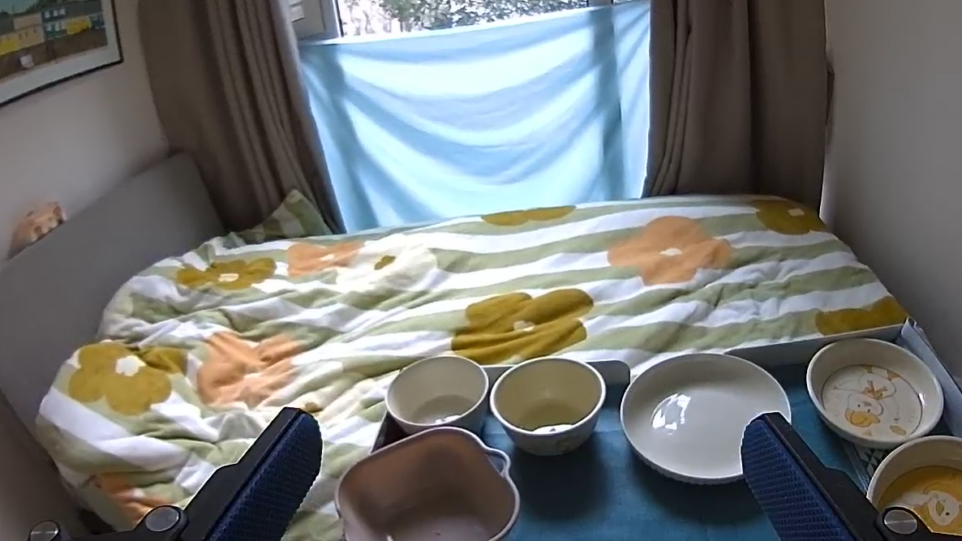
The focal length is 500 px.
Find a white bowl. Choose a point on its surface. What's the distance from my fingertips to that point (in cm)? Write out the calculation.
Where the fingertips would meet: pixel (534, 405), depth ≈ 13.1 cm
White bowl: pixel (549, 403), depth ≈ 51.4 cm
Ahead = object depth − fingertip depth = 51.4 − 13.1 = 38.3 cm
Right of the fingertips ≈ 1.5 cm
Down from the fingertips ≈ 10.1 cm
Distance = √(ahead² + right² + down²) = √(38.3² + 1.5² + 10.1²) = 39.6 cm
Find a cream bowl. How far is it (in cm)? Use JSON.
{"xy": [436, 392], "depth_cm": 54.1}
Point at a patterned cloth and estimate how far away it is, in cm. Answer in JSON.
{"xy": [234, 329], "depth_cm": 99.2}
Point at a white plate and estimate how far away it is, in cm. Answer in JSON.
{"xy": [684, 414], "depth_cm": 49.2}
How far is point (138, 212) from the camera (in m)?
1.122
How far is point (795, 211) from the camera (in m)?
1.210
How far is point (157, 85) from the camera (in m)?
1.216
